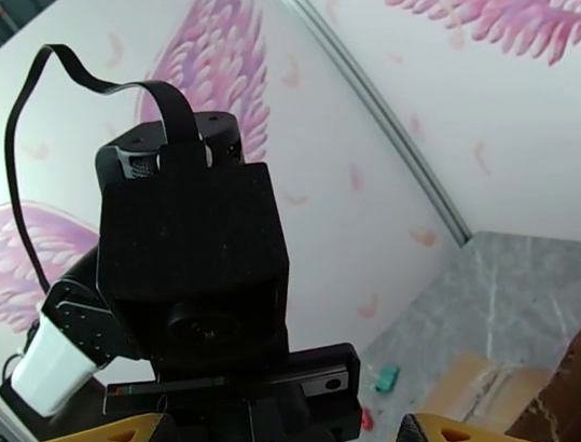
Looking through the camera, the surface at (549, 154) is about 613 millimetres away.
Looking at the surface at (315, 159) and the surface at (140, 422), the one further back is the surface at (315, 159).
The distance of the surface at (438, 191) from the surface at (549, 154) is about 349 millimetres.
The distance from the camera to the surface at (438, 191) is 950 millimetres.
